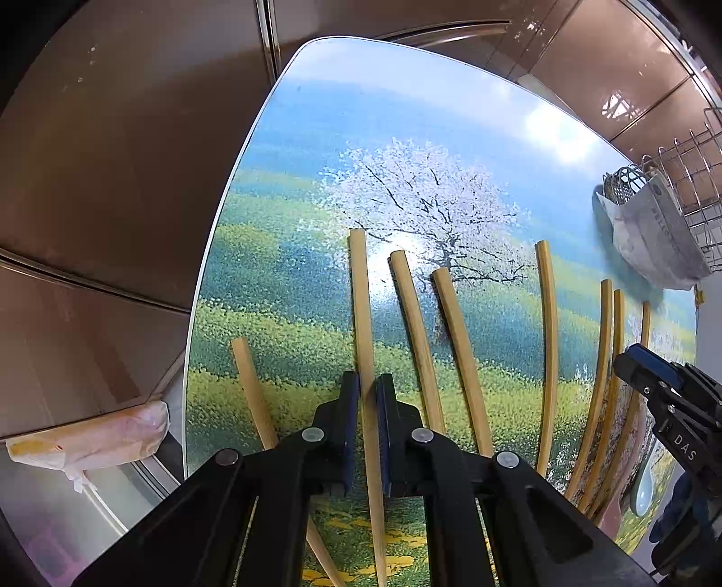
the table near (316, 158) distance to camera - 0.147 m
